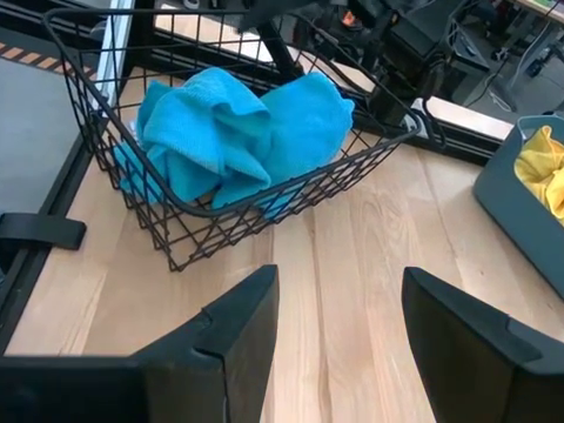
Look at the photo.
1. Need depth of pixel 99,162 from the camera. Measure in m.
0.367 metres
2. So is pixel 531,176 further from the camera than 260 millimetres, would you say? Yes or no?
yes
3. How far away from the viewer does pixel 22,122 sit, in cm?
145.0 centimetres
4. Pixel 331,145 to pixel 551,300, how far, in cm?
35.3 centimetres
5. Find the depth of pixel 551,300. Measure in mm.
458 millimetres
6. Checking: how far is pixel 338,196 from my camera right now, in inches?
17.7 inches
